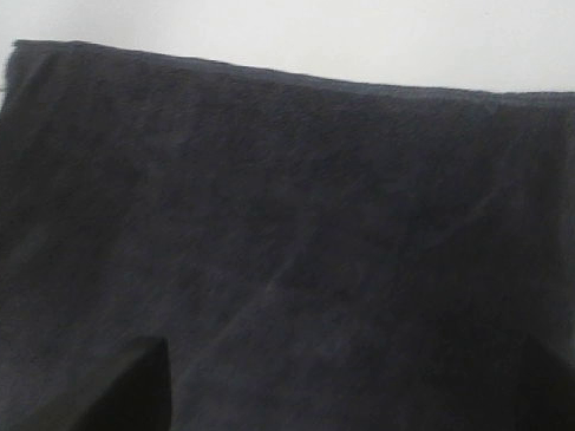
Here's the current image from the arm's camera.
Input: Is the towel @ column 294, row 256 within a radius of 200mm around the gripper fingertips? True or false?
Output: True.
